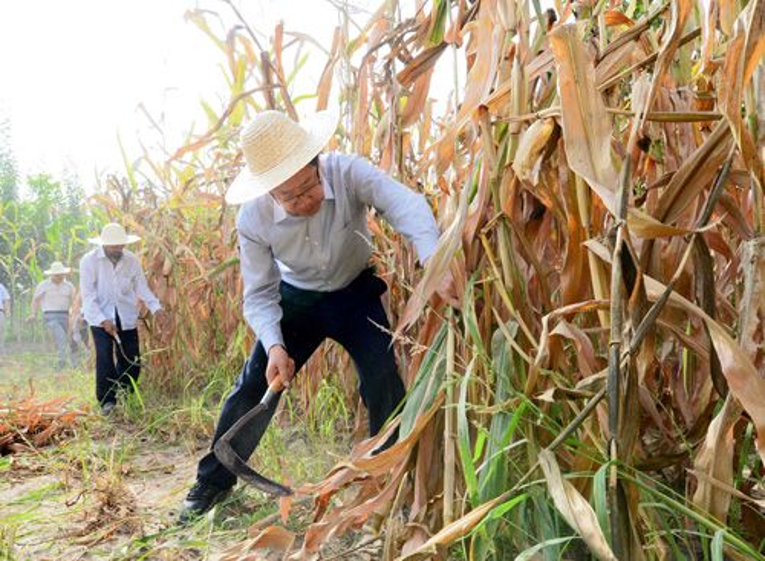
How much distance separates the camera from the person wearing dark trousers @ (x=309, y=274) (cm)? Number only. 361.6
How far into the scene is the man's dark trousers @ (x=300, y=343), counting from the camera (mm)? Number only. 3702
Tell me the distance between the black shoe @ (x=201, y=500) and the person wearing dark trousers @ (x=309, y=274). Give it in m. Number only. 0.826
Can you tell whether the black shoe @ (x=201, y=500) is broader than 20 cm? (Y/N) N
